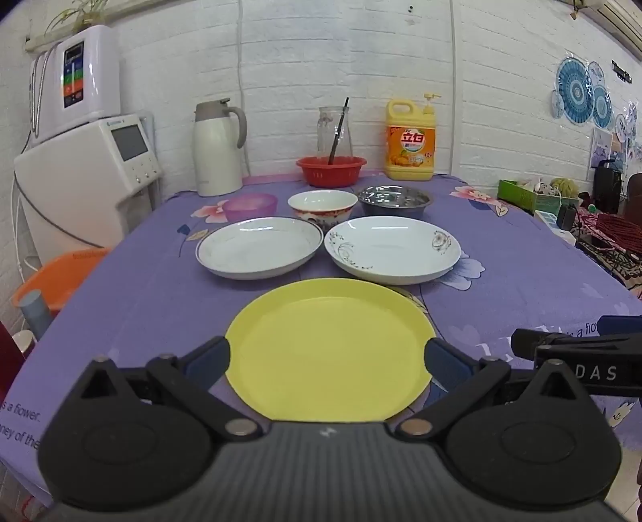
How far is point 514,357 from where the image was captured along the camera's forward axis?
22.7 centimetres

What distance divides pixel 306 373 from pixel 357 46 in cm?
87.7

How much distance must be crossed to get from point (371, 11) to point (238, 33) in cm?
39.7

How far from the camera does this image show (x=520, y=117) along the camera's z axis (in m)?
0.85

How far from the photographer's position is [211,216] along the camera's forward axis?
578 mm

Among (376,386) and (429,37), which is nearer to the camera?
(376,386)

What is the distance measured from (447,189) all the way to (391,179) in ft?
0.54

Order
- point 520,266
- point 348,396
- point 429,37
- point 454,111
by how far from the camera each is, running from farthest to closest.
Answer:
1. point 454,111
2. point 429,37
3. point 520,266
4. point 348,396

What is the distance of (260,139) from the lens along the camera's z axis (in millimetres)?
810

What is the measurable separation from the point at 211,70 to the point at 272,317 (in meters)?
0.79

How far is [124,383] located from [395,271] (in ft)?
1.10

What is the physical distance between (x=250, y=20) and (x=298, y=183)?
0.53 m

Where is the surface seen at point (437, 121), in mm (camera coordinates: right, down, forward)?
(342, -469, 842)

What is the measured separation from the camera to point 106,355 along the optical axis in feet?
0.77

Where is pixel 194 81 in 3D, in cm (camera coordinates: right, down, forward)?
(-40.0, -54.4, 68.7)

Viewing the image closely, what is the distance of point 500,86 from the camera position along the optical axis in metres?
0.79

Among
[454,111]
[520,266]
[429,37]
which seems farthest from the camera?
[454,111]

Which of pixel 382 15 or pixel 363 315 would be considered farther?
pixel 382 15

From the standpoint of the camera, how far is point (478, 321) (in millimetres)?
280

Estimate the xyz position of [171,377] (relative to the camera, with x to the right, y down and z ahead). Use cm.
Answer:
(-4.8, 3.3, 7.6)

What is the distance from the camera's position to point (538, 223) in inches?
20.15

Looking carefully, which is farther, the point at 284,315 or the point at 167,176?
the point at 167,176

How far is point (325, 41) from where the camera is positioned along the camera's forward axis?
2.257 ft
